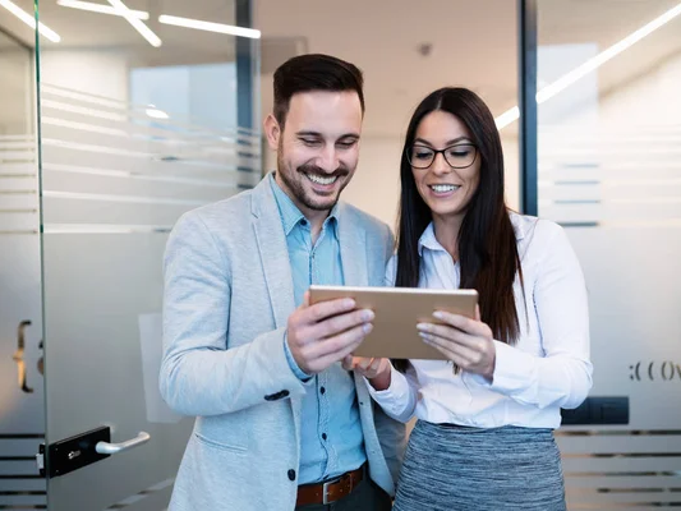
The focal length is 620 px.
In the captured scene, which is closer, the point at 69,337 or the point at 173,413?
the point at 69,337

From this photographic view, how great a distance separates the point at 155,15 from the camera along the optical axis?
259cm

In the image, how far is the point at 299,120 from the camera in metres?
1.70

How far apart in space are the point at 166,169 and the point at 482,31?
3227 millimetres

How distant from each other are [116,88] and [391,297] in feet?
5.74

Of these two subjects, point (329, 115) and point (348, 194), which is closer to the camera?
point (329, 115)

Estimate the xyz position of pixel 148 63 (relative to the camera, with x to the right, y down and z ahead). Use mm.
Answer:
(-791, -794, 2553)

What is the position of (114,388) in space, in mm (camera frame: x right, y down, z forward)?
(-816, 482, 2230)

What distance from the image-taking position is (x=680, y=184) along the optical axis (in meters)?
2.62

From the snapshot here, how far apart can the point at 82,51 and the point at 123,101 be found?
239 mm

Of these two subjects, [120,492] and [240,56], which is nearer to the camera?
[120,492]

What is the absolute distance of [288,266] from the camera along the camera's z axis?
1627 millimetres

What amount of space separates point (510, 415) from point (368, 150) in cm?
809

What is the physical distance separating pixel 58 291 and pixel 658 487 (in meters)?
2.46

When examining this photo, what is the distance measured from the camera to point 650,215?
2618mm

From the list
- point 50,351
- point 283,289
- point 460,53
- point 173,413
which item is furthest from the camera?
point 460,53

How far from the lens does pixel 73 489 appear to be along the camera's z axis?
77.9 inches

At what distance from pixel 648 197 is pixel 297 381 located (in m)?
1.95

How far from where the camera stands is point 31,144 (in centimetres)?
310

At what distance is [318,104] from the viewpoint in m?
1.68

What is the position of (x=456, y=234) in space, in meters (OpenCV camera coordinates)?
(0.34, -0.06, 1.82)

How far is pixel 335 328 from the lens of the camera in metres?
1.23

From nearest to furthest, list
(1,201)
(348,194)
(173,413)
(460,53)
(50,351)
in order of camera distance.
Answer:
1. (50,351)
2. (173,413)
3. (1,201)
4. (460,53)
5. (348,194)
